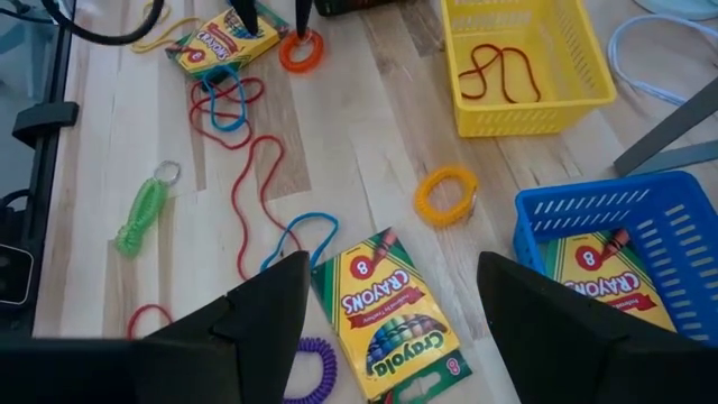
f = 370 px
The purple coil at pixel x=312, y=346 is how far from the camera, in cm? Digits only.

25.4

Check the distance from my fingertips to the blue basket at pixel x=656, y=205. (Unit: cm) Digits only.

23.3

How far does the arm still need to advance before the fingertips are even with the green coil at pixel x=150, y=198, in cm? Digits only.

19.7

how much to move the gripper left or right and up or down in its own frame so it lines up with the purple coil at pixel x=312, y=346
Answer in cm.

left: 4.3; down: 12.7

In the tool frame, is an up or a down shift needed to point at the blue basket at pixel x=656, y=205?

down

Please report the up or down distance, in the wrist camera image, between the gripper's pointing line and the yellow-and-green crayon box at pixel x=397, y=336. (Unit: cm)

down: 11.5

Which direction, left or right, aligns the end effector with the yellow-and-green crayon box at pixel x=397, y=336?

right

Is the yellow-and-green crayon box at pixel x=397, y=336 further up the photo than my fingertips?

no

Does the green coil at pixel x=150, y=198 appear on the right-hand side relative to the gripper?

no

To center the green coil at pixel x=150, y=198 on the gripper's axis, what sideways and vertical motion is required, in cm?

left: 19.0; down: 4.9

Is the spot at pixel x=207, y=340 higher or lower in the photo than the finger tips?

lower

